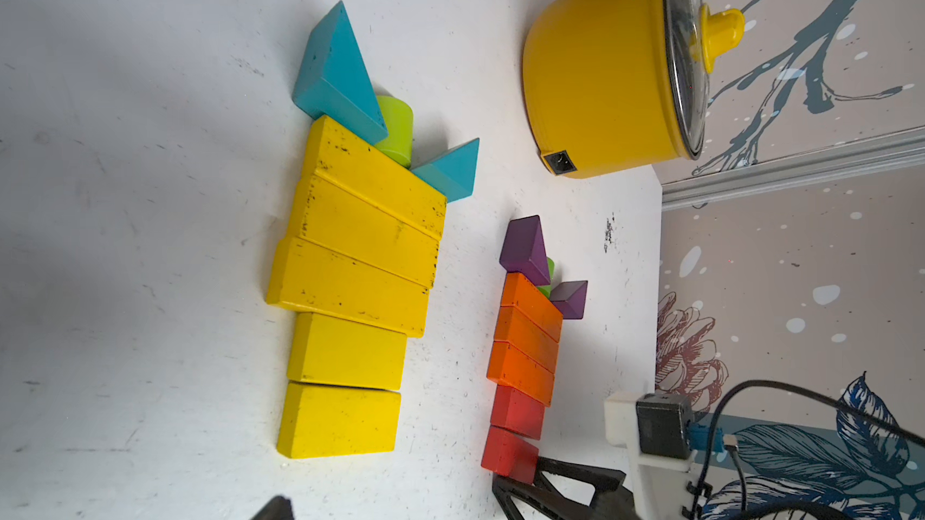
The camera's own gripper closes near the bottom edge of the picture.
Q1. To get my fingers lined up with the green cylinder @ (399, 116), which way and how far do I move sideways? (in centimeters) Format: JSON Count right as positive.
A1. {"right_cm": -2.4}

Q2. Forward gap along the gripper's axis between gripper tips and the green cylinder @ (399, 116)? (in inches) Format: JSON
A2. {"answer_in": 6.7}

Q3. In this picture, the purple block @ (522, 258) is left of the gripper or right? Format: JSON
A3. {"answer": "right"}

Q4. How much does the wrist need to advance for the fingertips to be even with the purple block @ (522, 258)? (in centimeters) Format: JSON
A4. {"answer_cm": 21.8}

